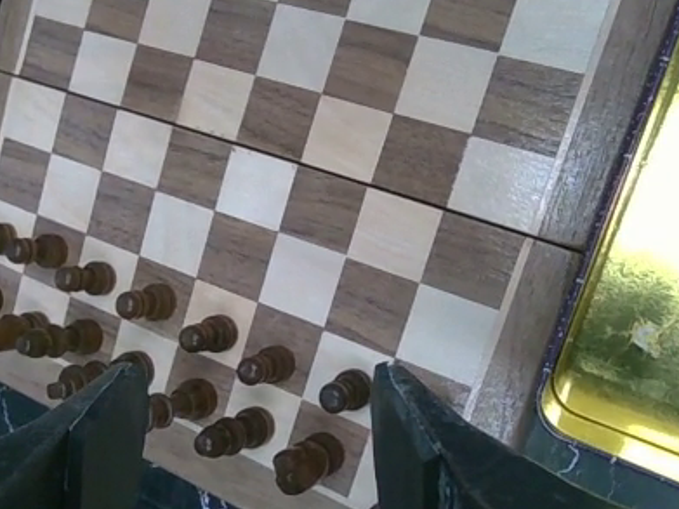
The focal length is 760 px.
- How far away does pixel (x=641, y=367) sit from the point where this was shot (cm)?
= 27.6
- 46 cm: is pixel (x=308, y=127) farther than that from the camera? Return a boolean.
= False
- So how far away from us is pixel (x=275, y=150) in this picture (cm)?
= 30.4
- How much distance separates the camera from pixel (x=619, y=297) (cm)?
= 27.9
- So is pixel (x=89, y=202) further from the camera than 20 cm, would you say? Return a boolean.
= True
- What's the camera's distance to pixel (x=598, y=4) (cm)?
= 26.3
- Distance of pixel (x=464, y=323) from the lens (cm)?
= 27.7
